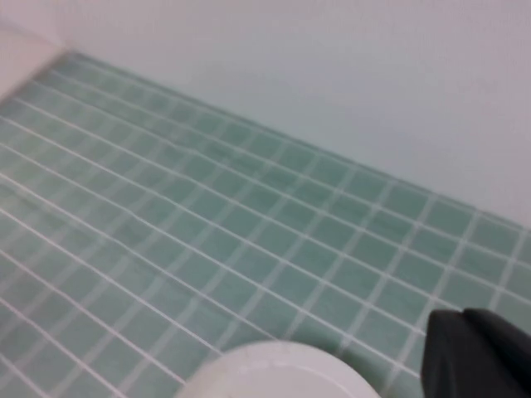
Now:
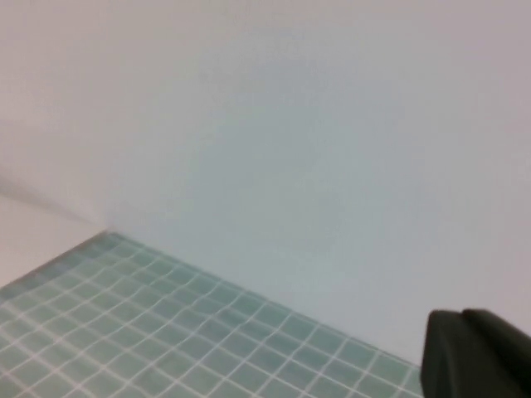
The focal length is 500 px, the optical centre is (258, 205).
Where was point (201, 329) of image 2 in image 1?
[184, 167]
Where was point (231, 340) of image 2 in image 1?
[218, 178]
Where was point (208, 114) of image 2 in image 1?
out of view
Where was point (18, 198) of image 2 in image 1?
out of view
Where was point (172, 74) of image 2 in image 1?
out of view
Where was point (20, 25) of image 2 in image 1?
out of view
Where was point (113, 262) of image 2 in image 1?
[79, 90]
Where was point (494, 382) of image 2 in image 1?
on the gripper
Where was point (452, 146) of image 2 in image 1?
out of view
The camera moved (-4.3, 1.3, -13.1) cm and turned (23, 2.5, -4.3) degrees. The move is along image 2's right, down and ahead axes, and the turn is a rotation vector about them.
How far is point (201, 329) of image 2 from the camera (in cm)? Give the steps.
Match in image 1: (184, 167)
Lens distortion: small
Corrected for the turn = (184, 167) rotated by (-23, -2.5, 4.3) degrees = (152, 367)
Disparity in x = 152 - 201 = -49 px
Pixels from centre = 152 - 258 = -106 px
Depth = (focal length · move right - pixels from centre · move ahead) / disparity = (500 · (-4.3) - (-106) · (-13.1)) / (-49) = (-2150 - 1388.6) / (-49) = -3538.6 / (-49) = 72.2 cm
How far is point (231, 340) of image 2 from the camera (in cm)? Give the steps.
Match in image 1: (218, 178)
Lens distortion: small
Corrected for the turn = (218, 178) rotated by (-23, -2.5, 4.3) degrees = (187, 382)
Disparity in x = 187 - 231 = -44 px
Pixels from centre = 187 - 258 = -71 px
Depth = (focal length · move right - pixels from centre · move ahead) / disparity = (500 · (-4.3) - (-71) · (-13.1)) / (-44) = (-2150 - 930.1) / (-44) = -3080.1 / (-44) = 70.0 cm
